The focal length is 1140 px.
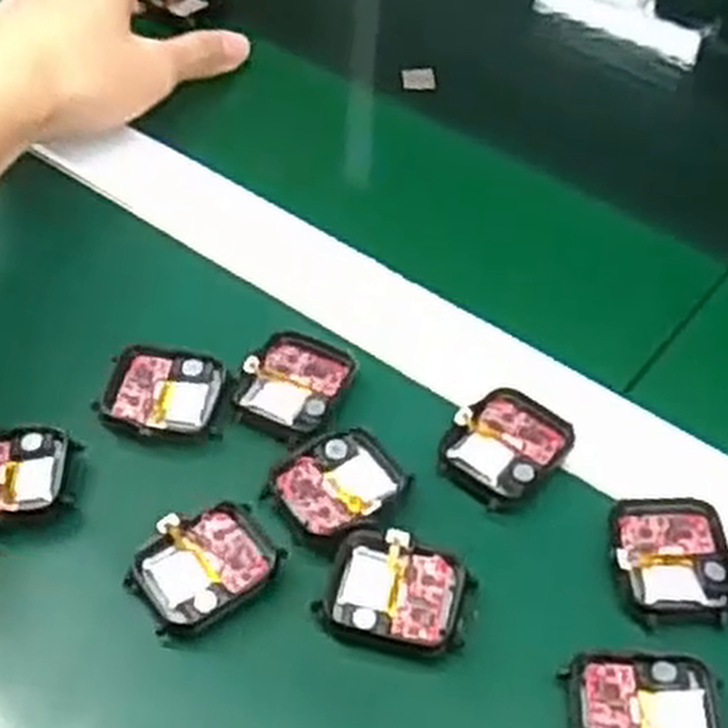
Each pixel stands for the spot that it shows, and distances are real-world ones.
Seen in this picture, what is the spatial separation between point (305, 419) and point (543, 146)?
27.48 inches

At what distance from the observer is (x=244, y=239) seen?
486mm

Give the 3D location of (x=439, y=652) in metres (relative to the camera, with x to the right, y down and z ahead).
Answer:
(0.024, 0.091, 0.359)

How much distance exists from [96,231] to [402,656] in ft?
0.769

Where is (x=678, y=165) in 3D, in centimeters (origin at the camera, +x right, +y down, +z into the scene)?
(26.8, -17.0, 99.3)

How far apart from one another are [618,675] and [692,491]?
7.9cm

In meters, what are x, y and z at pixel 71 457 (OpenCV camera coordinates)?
(-0.104, 0.033, 0.400)

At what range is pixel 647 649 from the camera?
1.177 ft

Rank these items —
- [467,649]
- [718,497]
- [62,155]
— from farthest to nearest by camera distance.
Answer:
[62,155], [718,497], [467,649]

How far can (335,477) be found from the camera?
0.397 meters

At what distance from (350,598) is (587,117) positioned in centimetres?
75.0

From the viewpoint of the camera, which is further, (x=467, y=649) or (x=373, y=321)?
(x=373, y=321)

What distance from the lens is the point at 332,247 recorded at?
19.08 inches

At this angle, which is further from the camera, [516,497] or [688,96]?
[688,96]

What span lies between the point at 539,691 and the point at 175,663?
0.377ft

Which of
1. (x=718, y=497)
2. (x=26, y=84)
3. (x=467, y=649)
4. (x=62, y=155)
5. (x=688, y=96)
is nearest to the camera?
(x=467, y=649)

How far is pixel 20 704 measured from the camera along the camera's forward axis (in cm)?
35.3

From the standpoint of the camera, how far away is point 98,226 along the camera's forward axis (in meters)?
0.488

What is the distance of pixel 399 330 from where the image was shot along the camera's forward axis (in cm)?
45.2

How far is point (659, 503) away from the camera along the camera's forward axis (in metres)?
0.396

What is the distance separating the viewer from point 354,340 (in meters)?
0.447

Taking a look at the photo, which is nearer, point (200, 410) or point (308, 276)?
point (200, 410)

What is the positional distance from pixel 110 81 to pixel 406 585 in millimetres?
261
